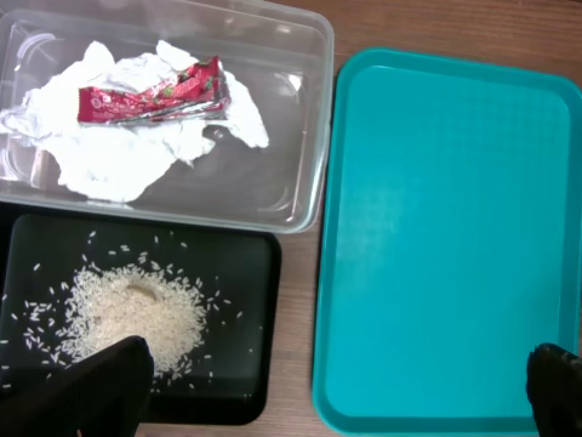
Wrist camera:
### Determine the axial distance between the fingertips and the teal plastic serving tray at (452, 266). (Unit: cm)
The teal plastic serving tray at (452, 266): 30.7 cm.

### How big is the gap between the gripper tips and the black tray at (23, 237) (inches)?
Close to 16.4 in.

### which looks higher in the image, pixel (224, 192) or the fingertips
Pixel (224, 192) is higher in the image.

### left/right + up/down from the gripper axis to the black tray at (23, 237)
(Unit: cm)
To line the gripper up with the black tray at (23, 237) in its own frame, it should move 30.9 cm left and 10.9 cm down.

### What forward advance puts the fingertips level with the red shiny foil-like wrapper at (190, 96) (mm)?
305 mm in the pointing direction.

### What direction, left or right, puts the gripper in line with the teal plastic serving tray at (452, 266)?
Confirmed: right.

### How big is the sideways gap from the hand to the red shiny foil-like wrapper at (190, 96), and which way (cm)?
14.1 cm left to line up with the red shiny foil-like wrapper at (190, 96).

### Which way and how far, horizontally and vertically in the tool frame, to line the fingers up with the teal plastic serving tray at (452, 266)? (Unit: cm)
To center the teal plastic serving tray at (452, 266) on the tool axis, the gripper moves 12.4 cm right and 17.1 cm down.

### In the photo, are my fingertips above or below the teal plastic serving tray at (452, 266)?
The fingertips appear below the teal plastic serving tray at (452, 266) in the photo.

